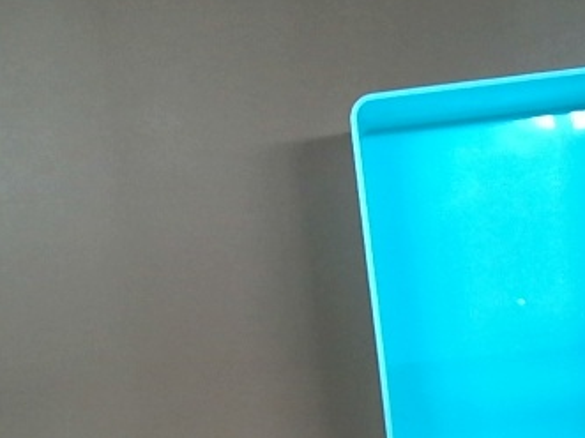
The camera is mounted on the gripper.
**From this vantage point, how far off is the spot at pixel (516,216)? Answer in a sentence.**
I'd say 52.2 cm.

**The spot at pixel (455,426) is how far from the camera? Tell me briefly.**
Roughly 52.3 cm from the viewpoint.

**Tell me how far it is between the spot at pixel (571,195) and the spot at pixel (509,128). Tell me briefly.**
roughly 7.0 cm

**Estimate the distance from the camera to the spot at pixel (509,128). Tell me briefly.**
Around 52.2 cm.

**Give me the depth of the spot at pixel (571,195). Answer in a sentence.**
That's 52.0 cm.

